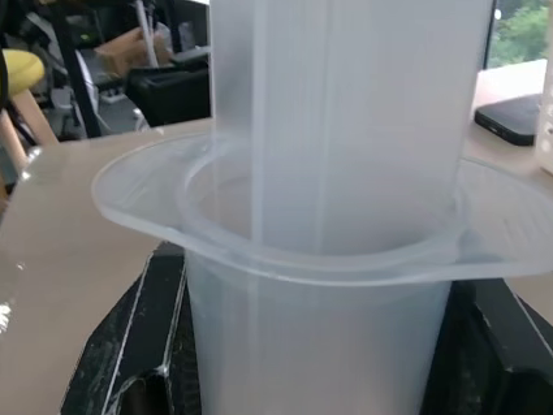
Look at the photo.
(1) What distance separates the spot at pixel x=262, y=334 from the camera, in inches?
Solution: 2.5in
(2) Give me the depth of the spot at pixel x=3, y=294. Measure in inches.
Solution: 12.0in
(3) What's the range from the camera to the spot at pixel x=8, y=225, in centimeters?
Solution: 37.4cm
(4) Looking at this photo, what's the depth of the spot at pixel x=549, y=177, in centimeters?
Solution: 37.6cm
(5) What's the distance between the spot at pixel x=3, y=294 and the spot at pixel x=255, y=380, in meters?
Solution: 0.292m
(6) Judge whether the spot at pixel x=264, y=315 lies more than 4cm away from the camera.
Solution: yes
